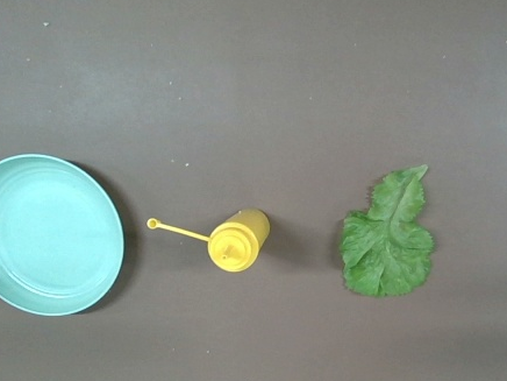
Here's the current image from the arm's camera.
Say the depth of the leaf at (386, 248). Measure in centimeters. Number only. 55.1
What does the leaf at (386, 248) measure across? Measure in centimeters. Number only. 9.9
